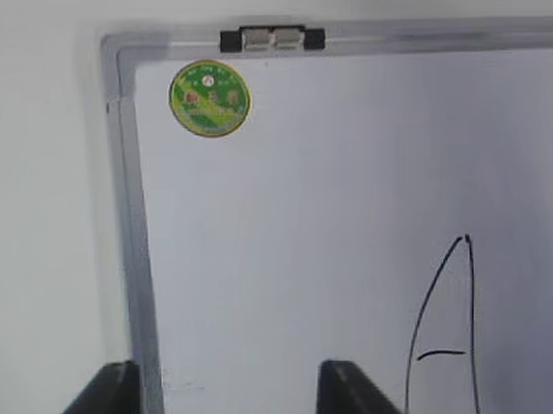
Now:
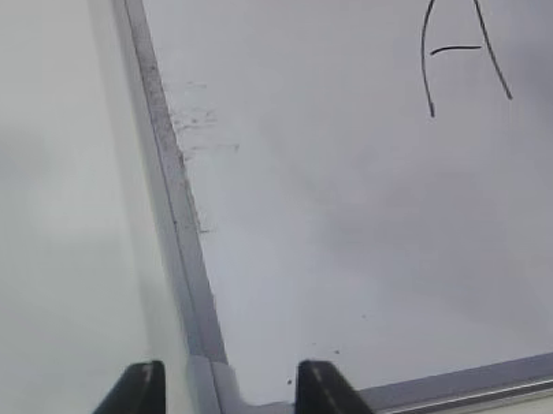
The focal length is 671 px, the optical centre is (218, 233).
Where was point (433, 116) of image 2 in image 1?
out of view
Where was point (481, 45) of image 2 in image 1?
[465, 351]
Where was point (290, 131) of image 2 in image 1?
out of view
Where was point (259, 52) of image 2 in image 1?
[258, 348]
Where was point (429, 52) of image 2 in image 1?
[416, 357]
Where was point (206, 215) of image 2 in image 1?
out of view
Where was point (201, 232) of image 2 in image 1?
out of view
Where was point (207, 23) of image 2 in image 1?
[211, 306]
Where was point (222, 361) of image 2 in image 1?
out of view
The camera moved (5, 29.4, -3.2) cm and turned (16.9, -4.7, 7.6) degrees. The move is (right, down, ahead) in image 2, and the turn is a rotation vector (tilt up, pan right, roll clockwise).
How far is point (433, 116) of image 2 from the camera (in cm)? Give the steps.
Same point in image 1: out of view, so can't triangulate
Estimated depth: about 39.2 cm
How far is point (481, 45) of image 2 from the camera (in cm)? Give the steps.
Same point in image 1: (465, 351)
Lens distortion: small
Corrected for the turn = (465, 351) rotated by (-16.9, 4.7, -7.6) degrees = (588, 537)
Parallax in y = 537 - 45 = 492 px
Pixels from centre = 537 - 233 = 304 px
Depth = (focal length * move down - pixels from centre * move ahead) / parallax = (671 * 29.4 - 304 * (-3.2)) / 492 = (19727.4 - (-972.8)) / 492 = 20700.2 / 492 = 42.1 cm
